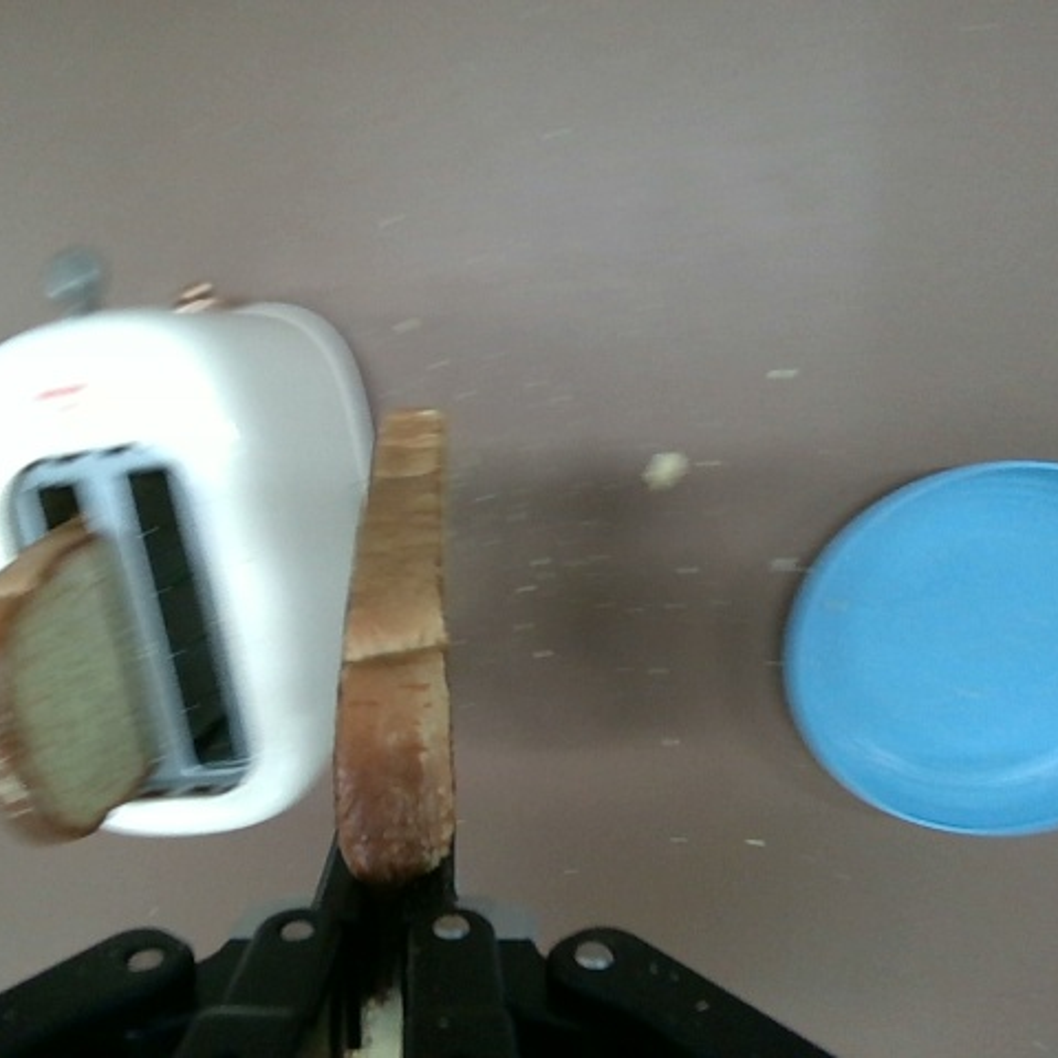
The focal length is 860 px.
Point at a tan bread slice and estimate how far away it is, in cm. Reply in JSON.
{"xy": [36, 655], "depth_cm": 30.0}
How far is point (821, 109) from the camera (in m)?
0.400
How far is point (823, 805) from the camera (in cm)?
48.2
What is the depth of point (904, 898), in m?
0.487
